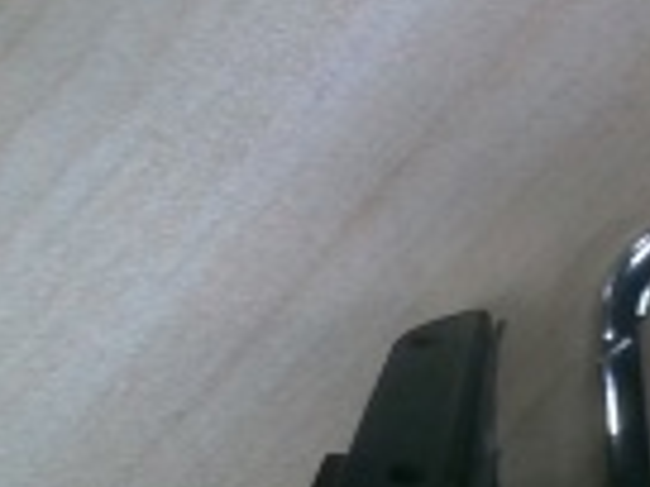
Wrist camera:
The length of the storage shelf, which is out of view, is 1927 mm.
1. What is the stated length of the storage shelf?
1927 mm
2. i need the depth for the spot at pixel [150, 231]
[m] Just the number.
0.114
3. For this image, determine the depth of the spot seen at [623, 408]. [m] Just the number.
0.105
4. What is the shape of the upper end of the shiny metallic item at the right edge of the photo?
Curved, like a hook or loop
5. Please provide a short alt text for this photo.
A blurry view of a pale, streaked surface with a dark gripper finger and a shiny curved metal item near the lower right.
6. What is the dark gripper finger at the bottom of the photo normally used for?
Grasping and holding objects
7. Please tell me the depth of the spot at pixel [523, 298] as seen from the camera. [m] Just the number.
0.110
